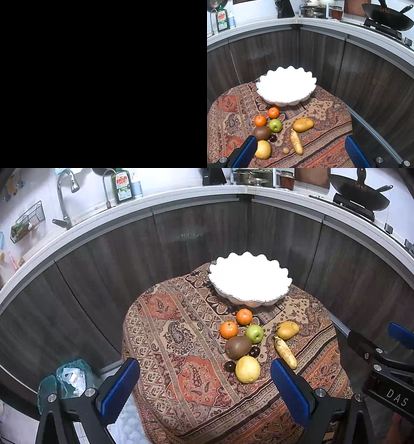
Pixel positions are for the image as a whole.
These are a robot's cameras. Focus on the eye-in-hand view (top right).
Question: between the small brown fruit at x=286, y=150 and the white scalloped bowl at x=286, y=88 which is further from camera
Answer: The white scalloped bowl.

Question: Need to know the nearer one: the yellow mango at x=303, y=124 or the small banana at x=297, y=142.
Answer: The small banana.

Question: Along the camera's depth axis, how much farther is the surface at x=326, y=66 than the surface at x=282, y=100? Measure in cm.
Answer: Roughly 10.7 centimeters.

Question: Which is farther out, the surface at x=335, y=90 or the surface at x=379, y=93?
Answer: The surface at x=335, y=90.

